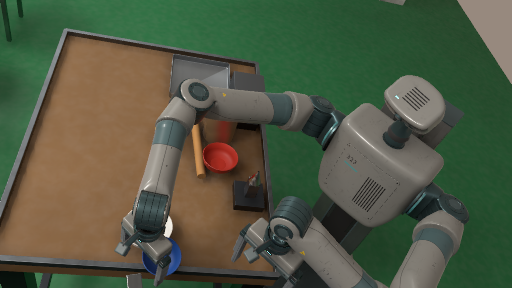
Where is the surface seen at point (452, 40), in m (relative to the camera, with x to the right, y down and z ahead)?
(1.895, -0.998, 4.383)

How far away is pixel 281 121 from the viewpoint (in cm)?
134.2

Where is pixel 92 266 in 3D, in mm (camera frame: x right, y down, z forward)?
(-440, 329, 1222)

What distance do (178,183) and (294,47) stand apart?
235.0 cm

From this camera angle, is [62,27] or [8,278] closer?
[8,278]

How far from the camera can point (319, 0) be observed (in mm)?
4211

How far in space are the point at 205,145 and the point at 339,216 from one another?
59.7cm

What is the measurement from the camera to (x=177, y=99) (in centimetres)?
115.3

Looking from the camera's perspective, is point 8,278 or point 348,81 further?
point 348,81

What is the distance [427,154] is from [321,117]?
0.324 meters

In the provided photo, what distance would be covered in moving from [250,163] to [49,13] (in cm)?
222.6

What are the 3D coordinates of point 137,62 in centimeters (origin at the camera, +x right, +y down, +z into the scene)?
(-47.7, -32.8, 183.1)

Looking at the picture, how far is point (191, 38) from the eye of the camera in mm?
3323

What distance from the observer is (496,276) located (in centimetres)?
260.5

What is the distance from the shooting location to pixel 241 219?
4.817 feet

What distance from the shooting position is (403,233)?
8.643ft

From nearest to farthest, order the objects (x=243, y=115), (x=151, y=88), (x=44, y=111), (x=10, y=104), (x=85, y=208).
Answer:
(x=243, y=115)
(x=85, y=208)
(x=44, y=111)
(x=151, y=88)
(x=10, y=104)

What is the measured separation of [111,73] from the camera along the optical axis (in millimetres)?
1751

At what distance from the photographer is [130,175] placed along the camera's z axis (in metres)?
1.468

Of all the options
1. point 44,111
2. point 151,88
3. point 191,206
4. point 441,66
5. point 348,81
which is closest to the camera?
point 191,206

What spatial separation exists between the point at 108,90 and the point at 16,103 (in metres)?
1.140

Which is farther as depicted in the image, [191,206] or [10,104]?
[10,104]

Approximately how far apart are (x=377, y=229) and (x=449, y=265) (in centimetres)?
44.5
